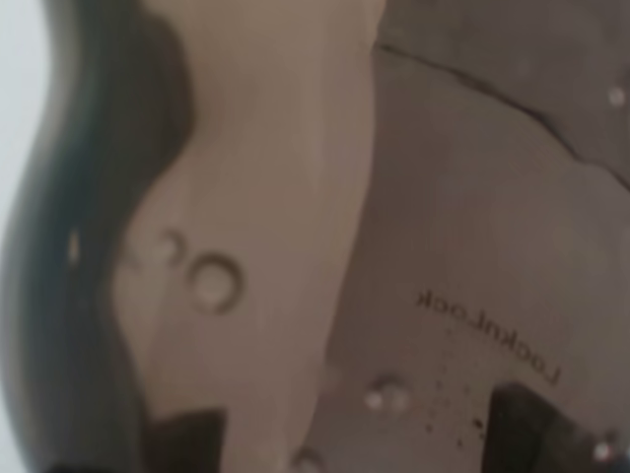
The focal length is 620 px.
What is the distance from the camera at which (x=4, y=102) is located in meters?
0.207

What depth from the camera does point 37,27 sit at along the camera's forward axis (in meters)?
0.204

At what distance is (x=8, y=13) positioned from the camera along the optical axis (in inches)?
7.63

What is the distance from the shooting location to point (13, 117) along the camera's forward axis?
212 mm

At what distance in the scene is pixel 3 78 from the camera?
20.3cm

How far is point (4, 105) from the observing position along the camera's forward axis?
0.680 ft

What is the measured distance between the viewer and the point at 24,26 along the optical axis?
0.658 ft

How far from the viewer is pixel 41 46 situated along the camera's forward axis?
209mm
